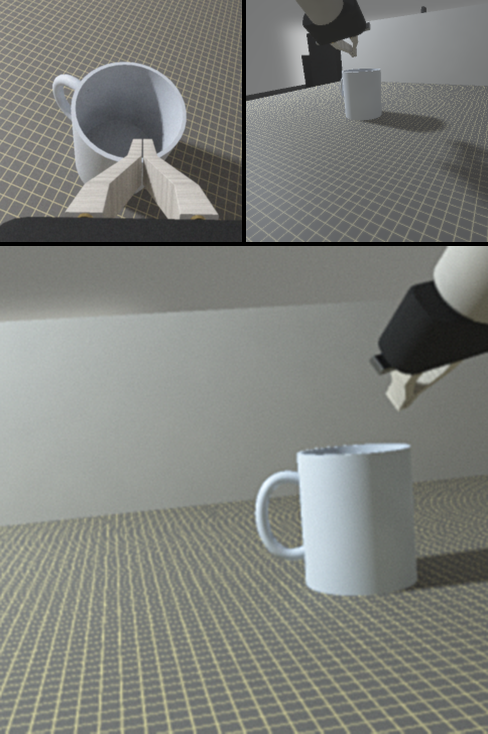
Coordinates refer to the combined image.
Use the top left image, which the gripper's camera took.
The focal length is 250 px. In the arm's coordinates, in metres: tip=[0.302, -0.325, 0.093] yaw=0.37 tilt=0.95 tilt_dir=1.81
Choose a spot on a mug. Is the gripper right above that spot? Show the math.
Mug: pixel (120, 114)
Where the gripper would land if it went straight down: (116, 205)
Error right in the image ≈ -0.004 m
Error up in the image ≈ 0.093 m
Image right, in the arm's axes = (cos(yaw), sin(yaw)) = (cos(0.37), sin(0.37)) = (0.932, 0.362)
Image up, in the arm's axes = (-sin(yaw), cos(yaw)) = (-0.362, 0.932)
Move = error right × image right + error up × image up = -0.004 × (0.932, 0.362) + 0.093 × (-0.362, 0.932) = (-0.037, 0.085) m
New position = tip + move = (0.302, -0.325) + (-0.037, 0.085) = (0.265, -0.240) m
Distance to move = √((-0.037)² + 0.085²) = 0.093 m
Lined up (within 0.02 m)? 0.093 ≥ 0.02, so no
